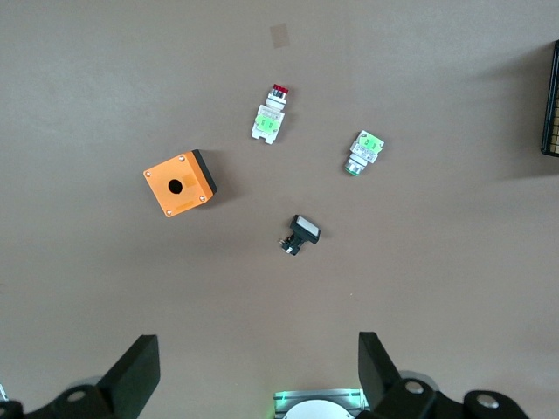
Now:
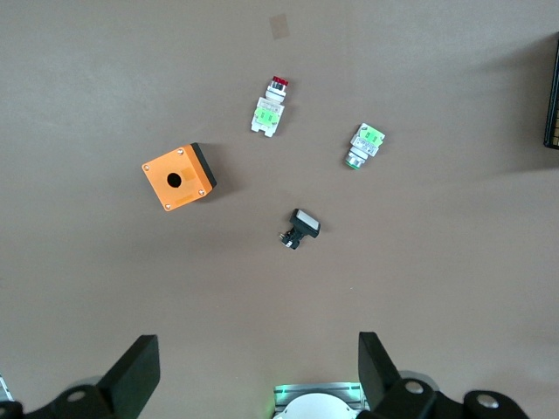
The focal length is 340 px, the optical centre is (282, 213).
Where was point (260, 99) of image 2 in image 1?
[261, 106]
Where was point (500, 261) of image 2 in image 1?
[499, 267]
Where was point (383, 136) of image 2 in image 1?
[382, 143]
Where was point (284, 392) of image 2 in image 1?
[284, 398]
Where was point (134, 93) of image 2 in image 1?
[136, 101]
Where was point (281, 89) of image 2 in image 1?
[281, 97]
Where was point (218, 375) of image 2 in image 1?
[218, 382]
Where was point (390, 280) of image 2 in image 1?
[390, 286]
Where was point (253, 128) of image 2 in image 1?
[254, 135]
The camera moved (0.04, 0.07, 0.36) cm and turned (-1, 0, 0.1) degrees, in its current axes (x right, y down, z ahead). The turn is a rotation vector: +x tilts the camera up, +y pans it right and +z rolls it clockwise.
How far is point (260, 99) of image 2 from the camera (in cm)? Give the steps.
In image 1: (261, 106)
Lens distortion: small
Without the rotation = (261, 106) rotated by (1, 0, -0.1) degrees = (261, 99)
Disparity in x = 261 - 260 = 1 px, too small to triangulate
Estimated depth ≈ 48.6 cm
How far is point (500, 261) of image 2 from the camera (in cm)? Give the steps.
In image 1: (499, 267)
Lens distortion: small
Without the rotation = (499, 267) rotated by (1, 0, -0.1) degrees = (499, 261)
Disparity in x = 499 - 500 = -1 px, too small to triangulate
Estimated depth ≈ 56.8 cm
